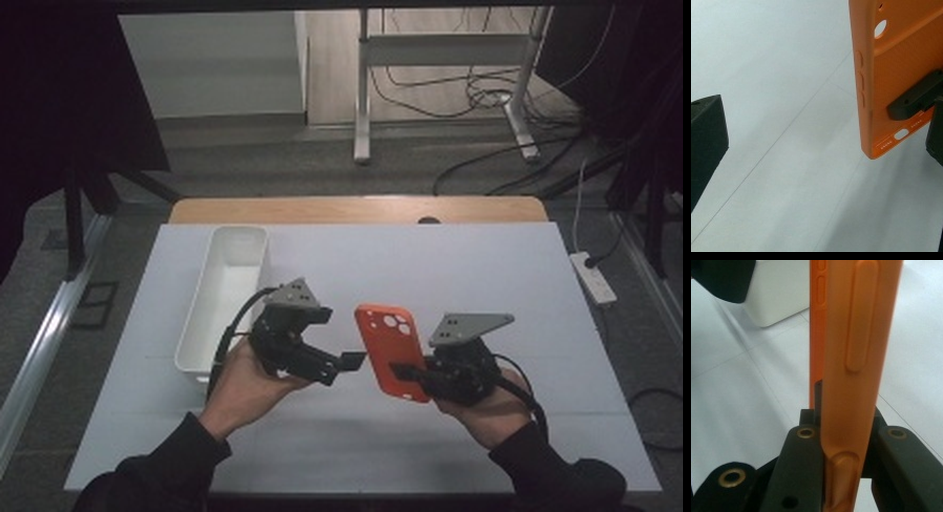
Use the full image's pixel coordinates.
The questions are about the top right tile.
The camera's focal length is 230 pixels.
(1) In terms of distance from the camera, does the spot at (x=792, y=236) exceed the spot at (x=873, y=208)? Answer yes or no.
Solution: No.
(2) In terms of distance from the camera, does the case at (x=911, y=67) exceed the spot at (x=851, y=168)? Answer yes or no.
Solution: No.
(3) In terms of distance from the camera, does the spot at (x=698, y=28) exceed the spot at (x=832, y=172)? Answer yes or no.
Solution: Yes.
(4) In terms of distance from the camera, does the spot at (x=928, y=19) exceed the spot at (x=736, y=31)? Answer yes or no.
Solution: No.
(5) Say how far the spot at (x=792, y=236) is from the case at (x=911, y=67). (in inches)
Solution: 7 in.
